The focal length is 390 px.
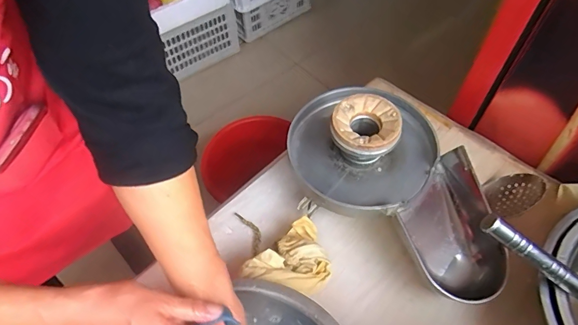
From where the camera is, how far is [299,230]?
604mm

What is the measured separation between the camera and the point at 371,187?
2.041 ft

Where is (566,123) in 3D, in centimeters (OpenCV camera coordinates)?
(46.6, -6.6, 65.5)

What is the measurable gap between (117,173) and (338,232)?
395 mm

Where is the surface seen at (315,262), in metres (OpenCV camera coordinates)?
(0.039, 0.147, 0.575)

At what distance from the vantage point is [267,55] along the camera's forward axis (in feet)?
5.32

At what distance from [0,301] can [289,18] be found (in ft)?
5.29

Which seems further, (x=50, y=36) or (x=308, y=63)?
(x=308, y=63)

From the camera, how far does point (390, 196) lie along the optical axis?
611mm

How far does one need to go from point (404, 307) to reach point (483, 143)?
13.90 inches

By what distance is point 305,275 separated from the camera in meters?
0.56

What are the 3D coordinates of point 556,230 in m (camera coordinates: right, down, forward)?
(0.375, 0.095, 0.546)

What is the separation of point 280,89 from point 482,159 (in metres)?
0.93

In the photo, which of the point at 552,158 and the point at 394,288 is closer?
the point at 394,288

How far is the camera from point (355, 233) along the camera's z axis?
63.3cm

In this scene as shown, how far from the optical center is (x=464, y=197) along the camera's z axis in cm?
63.9

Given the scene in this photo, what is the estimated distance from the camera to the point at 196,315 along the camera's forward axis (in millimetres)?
380

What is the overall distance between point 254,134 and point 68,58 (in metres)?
0.83

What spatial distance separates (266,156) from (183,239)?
71.8 centimetres

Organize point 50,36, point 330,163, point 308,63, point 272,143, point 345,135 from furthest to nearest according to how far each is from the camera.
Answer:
point 308,63 → point 272,143 → point 330,163 → point 345,135 → point 50,36

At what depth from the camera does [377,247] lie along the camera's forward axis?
617 millimetres

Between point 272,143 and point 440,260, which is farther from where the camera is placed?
point 272,143

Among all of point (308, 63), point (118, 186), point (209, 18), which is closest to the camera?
point (118, 186)
